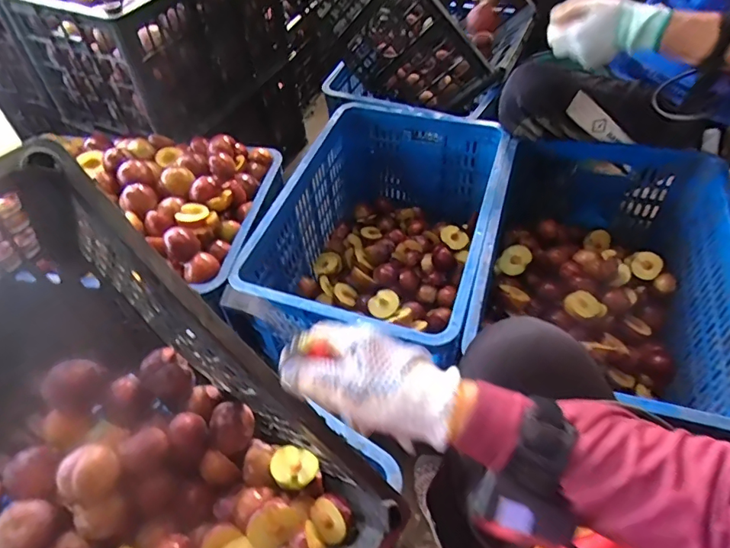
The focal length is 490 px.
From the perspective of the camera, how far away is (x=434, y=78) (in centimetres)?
112.9

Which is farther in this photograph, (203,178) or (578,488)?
(203,178)

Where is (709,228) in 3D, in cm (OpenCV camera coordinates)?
(58.9, -7.8, 83.0)

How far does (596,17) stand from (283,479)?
2.411 feet

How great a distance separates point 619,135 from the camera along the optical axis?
0.88m

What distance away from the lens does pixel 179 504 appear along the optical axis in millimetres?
553

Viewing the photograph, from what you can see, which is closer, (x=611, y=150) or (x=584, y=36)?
(x=584, y=36)

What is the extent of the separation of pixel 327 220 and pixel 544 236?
46.8 centimetres

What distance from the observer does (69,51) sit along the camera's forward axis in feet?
3.09

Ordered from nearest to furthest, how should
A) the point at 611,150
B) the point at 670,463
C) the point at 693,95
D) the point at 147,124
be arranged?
the point at 670,463 → the point at 693,95 → the point at 611,150 → the point at 147,124

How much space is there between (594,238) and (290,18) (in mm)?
877

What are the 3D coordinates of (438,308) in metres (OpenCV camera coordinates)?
(0.150, 0.071, 0.995)

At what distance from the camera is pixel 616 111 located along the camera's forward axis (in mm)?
850

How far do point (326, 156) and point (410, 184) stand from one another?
0.828 ft

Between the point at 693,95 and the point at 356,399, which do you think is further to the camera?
the point at 693,95

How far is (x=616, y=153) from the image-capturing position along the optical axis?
91.0 cm

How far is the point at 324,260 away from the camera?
105.2 centimetres

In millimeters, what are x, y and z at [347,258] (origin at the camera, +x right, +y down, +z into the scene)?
(-38, -34, 1048)

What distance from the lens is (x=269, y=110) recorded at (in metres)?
1.31

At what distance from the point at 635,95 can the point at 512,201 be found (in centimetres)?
31.3

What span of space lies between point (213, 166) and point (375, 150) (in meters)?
0.43

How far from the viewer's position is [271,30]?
118.3 centimetres

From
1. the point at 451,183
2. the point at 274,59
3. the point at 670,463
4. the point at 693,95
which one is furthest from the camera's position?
the point at 274,59
